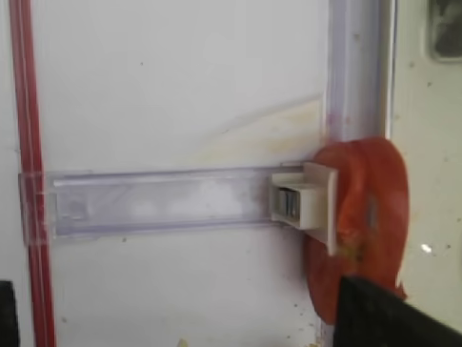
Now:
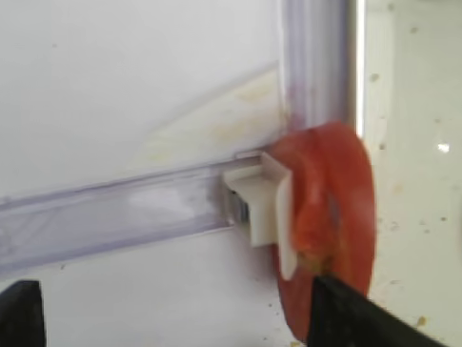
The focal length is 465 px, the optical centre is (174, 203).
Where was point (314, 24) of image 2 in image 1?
[355, 68]
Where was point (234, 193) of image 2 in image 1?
[282, 188]
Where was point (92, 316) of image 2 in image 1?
[141, 290]
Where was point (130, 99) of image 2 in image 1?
[205, 104]
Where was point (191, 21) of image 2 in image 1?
[262, 51]
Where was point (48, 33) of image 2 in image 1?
[152, 44]
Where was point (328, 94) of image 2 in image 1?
[361, 124]
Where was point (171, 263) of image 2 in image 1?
[216, 250]
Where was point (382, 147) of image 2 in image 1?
hidden
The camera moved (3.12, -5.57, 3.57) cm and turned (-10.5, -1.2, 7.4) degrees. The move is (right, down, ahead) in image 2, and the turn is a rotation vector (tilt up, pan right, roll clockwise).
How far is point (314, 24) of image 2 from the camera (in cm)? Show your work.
Same point in image 1: (355, 68)
Lens distortion: small
Corrected for the turn = (355, 68) rotated by (10.5, 1.2, -7.4) degrees = (355, -58)
Disparity in y = -58 - 24 = -82 px
Pixels from centre = -58 - 203 = -261 px
Depth = (focal length * move down - pixels from centre * move ahead) / disparity = (465 * (-5.57) - (-261) * 3.57) / (-82) = (-2590.05 - (-931.77)) / (-82) = -1658.28 / (-82) = 20.2 cm
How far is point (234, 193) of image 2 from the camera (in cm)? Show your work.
Same point in image 1: (282, 188)
Lens distortion: small
Corrected for the turn = (282, 188) rotated by (10.5, 1.2, -7.4) degrees = (287, 86)
Disparity in y = 86 - 193 = -107 px
Pixels from centre = 86 - 203 = -117 px
Depth = (focal length * move down - pixels from centre * move ahead) / disparity = (465 * (-5.57) - (-117) * 3.57) / (-107) = (-2590.05 - (-417.69)) / (-107) = -2172.36 / (-107) = 20.3 cm
